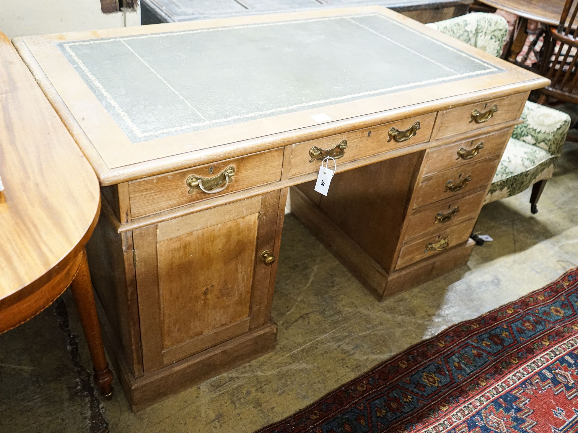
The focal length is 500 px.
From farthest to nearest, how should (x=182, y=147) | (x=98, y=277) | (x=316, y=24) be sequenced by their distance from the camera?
(x=316, y=24) > (x=98, y=277) > (x=182, y=147)

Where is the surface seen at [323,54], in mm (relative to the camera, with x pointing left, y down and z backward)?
(-120, -563, -1722)

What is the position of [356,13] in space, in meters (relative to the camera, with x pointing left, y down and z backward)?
(-0.29, -0.88, -2.16)

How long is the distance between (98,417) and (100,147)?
3.01 ft

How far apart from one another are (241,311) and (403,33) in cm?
128

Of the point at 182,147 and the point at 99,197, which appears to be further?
the point at 182,147

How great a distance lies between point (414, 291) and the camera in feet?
7.22

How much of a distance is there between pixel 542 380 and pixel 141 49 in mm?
1829

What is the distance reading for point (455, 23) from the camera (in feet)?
7.81

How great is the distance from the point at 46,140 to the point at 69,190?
0.21 metres

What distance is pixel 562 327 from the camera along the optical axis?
208 cm

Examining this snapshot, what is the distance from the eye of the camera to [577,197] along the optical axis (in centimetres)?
295

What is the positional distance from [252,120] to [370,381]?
104 centimetres

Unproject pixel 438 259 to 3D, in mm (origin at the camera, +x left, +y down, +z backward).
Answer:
(-658, 189, -2200)

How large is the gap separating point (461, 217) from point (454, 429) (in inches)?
33.7

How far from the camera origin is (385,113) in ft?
4.68

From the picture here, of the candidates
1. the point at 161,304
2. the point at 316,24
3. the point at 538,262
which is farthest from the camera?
the point at 538,262

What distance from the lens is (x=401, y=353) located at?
189cm

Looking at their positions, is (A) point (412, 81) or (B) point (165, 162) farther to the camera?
(A) point (412, 81)

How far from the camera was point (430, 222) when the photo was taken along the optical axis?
1.99 m

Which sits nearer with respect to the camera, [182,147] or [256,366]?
[182,147]

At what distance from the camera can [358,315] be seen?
2.04 metres

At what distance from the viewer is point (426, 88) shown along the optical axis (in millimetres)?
1582
